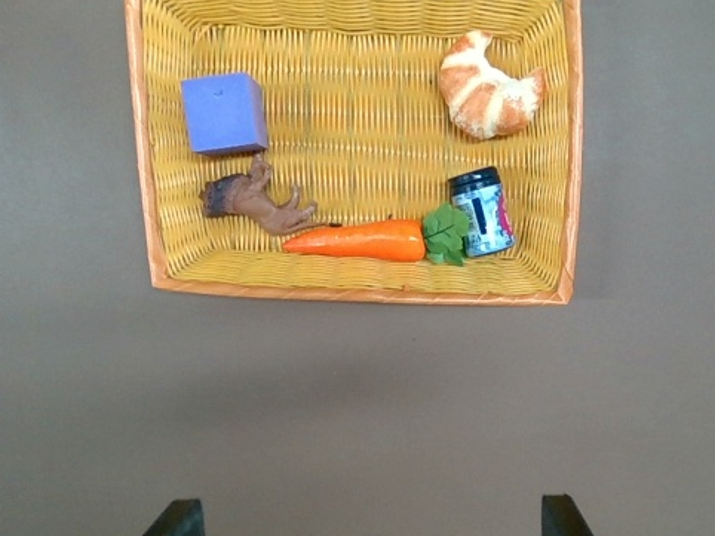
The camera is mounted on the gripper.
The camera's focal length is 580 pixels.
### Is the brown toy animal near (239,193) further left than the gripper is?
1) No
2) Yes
2)

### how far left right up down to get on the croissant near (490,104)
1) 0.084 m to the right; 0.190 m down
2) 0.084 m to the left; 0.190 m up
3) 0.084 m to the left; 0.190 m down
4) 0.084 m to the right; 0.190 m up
4)

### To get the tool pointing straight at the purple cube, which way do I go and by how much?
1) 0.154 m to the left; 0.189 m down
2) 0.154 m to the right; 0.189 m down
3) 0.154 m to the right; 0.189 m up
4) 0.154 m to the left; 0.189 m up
4)

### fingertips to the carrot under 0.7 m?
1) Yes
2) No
1)

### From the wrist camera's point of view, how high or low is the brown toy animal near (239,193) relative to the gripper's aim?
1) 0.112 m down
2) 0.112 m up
2)

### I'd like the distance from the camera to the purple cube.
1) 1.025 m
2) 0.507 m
2)

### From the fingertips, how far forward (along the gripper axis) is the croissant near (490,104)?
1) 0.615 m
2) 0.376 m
2)

